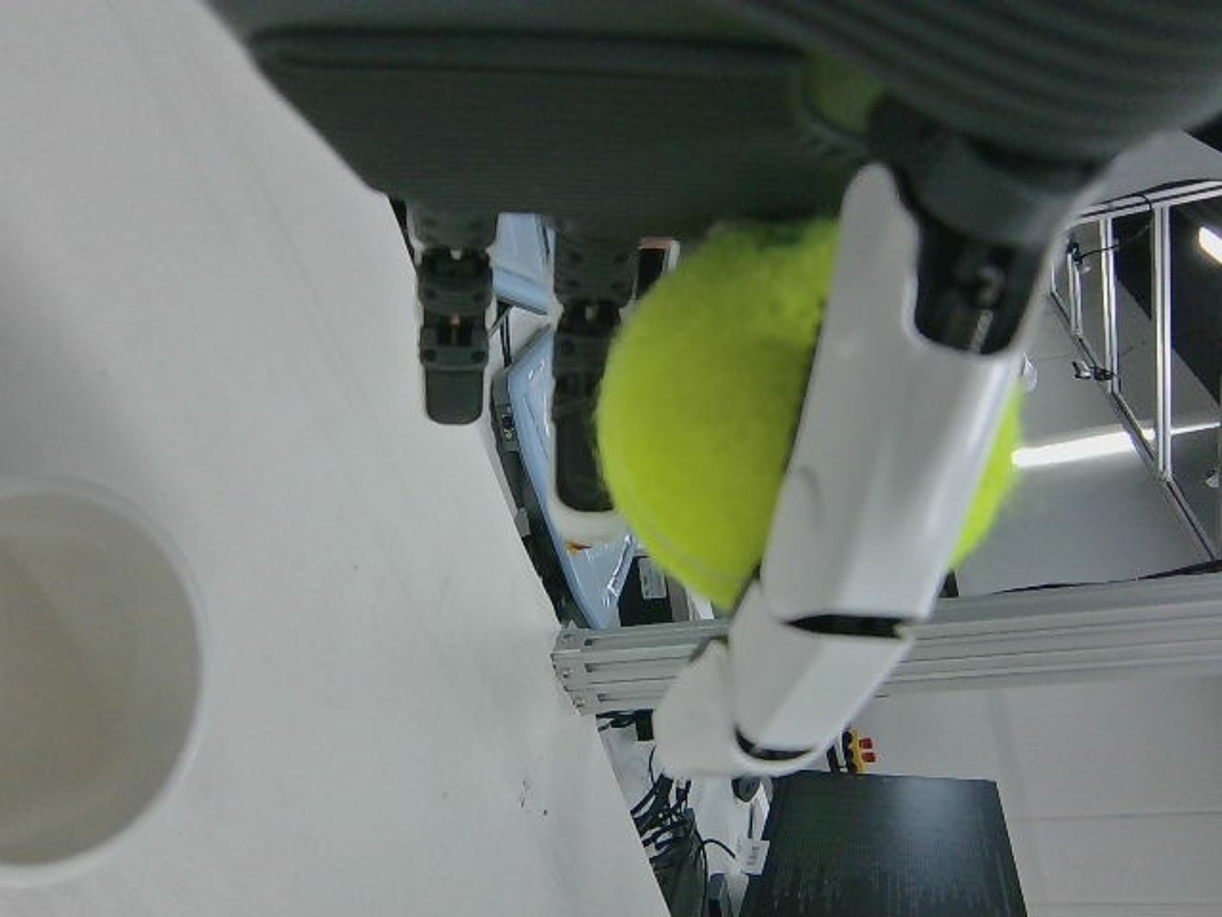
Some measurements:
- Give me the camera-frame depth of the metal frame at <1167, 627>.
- It's about 55.1 cm away.
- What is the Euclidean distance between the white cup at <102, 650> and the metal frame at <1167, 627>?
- The distance is about 57.9 cm.
